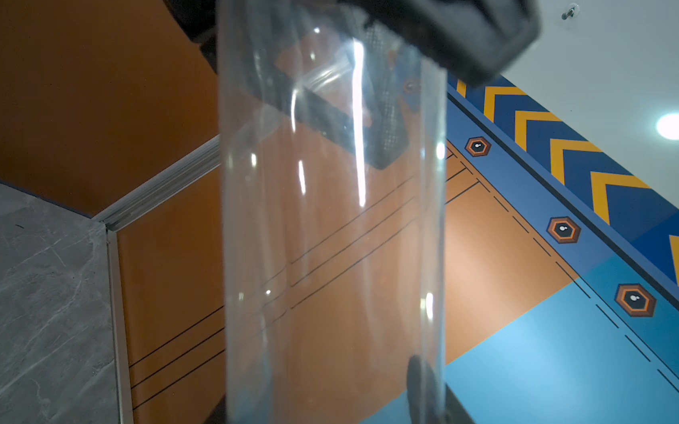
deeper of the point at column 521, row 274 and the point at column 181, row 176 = point at column 181, row 176
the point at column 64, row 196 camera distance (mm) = 591
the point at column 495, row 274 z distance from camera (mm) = 437
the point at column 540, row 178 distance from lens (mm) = 479
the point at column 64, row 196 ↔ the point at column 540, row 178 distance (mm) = 968
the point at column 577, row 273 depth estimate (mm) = 411
